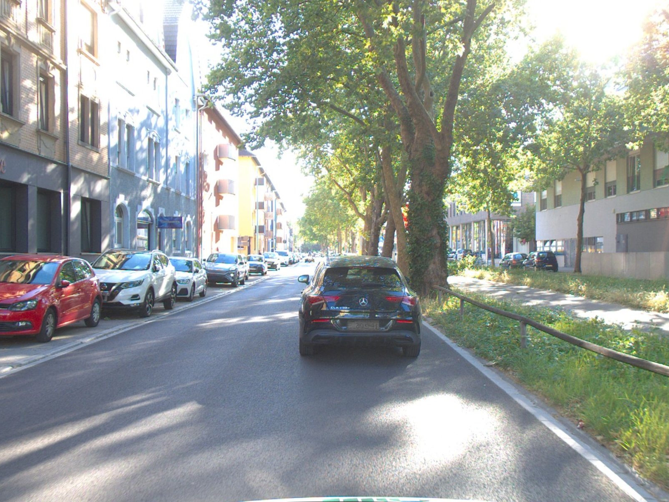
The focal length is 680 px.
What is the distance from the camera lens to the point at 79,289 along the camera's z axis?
13.4m

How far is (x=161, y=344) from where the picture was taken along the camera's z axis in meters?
11.6

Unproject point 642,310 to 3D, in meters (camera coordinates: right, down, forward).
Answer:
(6.96, 1.28, 15.21)

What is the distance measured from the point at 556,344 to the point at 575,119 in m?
32.1

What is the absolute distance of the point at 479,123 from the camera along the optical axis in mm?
25651

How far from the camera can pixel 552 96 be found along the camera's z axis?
28202 mm

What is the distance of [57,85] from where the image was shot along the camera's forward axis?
74.7ft

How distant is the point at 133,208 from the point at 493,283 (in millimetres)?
16575

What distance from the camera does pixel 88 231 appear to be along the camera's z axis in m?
26.5

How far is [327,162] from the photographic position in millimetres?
54078

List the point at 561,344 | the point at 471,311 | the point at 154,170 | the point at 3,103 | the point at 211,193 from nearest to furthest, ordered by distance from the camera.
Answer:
the point at 561,344
the point at 471,311
the point at 3,103
the point at 154,170
the point at 211,193

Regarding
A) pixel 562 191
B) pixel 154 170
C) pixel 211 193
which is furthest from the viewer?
pixel 562 191

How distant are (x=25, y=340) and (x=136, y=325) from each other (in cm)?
294

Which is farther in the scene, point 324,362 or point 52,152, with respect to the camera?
point 52,152

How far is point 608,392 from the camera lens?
22.0 feet

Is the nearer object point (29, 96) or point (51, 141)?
point (29, 96)

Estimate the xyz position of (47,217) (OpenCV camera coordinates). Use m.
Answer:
(-9.69, -1.08, 22.86)

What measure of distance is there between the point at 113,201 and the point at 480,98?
1560 centimetres

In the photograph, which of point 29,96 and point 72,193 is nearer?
point 29,96

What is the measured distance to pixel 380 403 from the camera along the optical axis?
22.8 feet

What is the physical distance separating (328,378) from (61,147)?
18.2 m

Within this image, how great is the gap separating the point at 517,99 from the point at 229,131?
3688cm

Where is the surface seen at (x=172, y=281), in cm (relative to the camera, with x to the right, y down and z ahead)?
(-456, 83, 1907)
